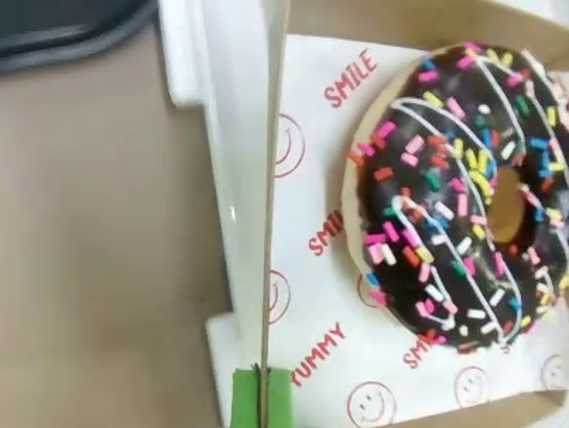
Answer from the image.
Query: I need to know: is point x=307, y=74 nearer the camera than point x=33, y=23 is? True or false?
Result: true
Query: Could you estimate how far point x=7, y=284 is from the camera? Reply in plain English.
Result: Looks like 20.6cm.
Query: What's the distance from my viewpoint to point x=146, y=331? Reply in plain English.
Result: 22.6cm, roughly.
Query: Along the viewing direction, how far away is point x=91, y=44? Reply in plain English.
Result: 20.4cm or so.
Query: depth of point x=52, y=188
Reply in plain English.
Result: Approximately 20.9cm.
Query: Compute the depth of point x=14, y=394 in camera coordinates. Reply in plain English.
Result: About 21.0cm.
